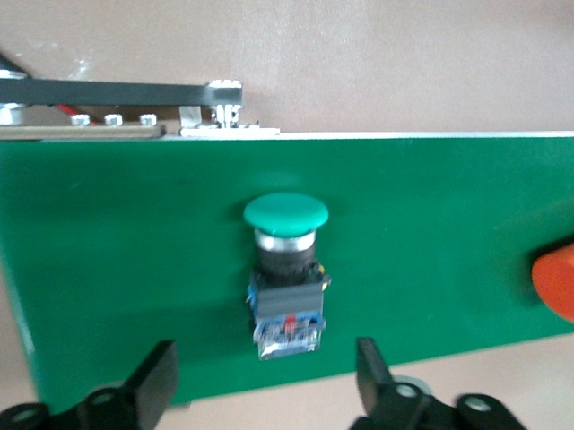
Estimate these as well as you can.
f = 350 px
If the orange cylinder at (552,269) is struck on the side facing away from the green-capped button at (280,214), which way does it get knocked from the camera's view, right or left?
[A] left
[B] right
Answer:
[A] left
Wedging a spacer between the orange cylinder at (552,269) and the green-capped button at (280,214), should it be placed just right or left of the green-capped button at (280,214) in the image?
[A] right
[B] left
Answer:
[A] right
